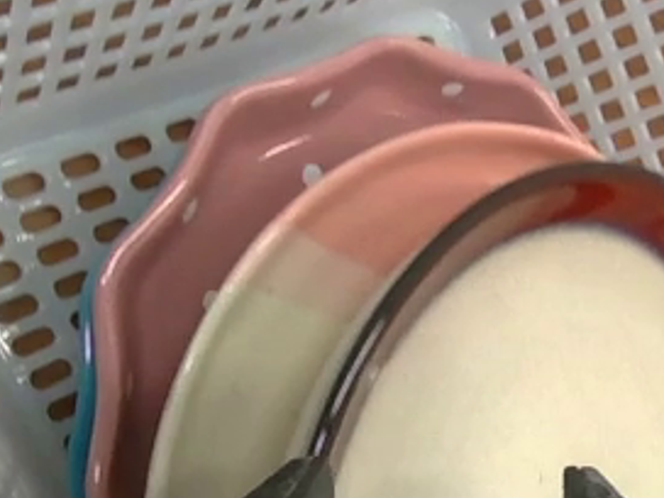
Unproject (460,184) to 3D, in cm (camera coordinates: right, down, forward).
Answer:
(3.1, -1.6, 22.9)

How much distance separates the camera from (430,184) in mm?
224

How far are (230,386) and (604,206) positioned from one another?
0.361ft

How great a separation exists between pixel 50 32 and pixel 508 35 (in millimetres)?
159

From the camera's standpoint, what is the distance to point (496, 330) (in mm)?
234

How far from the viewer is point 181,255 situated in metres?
0.239

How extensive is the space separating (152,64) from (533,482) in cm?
15.1

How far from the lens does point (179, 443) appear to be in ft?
0.637

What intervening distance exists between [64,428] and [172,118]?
0.092 meters

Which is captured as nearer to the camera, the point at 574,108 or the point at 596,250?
the point at 596,250

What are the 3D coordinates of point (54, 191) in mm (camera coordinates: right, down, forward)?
(-72, -15, 270)

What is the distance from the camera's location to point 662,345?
26.9 cm

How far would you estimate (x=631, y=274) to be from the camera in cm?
26.0

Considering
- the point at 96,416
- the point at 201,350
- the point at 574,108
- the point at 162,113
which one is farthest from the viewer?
the point at 574,108

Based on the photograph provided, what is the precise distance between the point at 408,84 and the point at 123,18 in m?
0.077

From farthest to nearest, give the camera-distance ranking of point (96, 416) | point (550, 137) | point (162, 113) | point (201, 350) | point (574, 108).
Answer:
point (574, 108) → point (162, 113) → point (550, 137) → point (96, 416) → point (201, 350)

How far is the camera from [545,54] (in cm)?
32.3

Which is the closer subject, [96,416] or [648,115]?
[96,416]

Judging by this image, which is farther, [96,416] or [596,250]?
[596,250]

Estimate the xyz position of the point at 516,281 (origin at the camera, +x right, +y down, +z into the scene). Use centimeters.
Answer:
(4.6, 0.8, 23.6)

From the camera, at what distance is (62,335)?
0.265 metres

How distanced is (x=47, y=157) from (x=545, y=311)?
0.138 metres

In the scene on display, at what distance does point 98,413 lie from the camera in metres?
0.220
